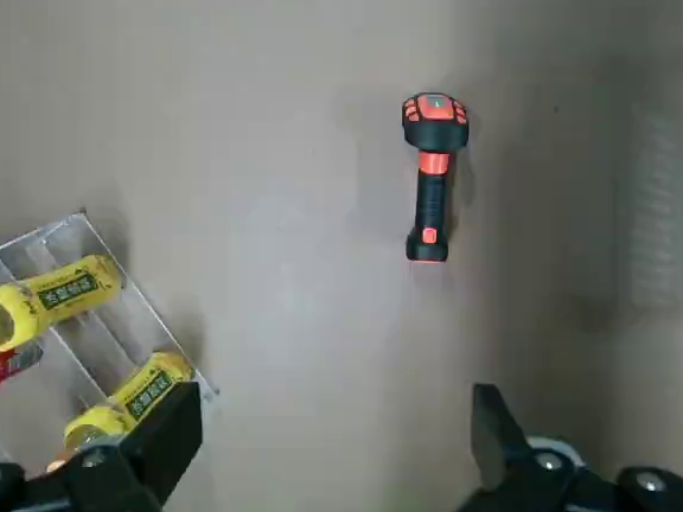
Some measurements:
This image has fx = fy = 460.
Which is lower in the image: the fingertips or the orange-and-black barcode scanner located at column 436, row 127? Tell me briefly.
In the image, the fingertips appear lower than the orange-and-black barcode scanner located at column 436, row 127.
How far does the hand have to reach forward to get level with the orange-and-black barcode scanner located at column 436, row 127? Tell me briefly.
33.6 centimeters forward.
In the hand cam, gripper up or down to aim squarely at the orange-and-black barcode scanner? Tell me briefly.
Up from the camera's view.
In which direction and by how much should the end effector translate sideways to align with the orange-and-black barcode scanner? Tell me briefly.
7.8 centimeters right, approximately.
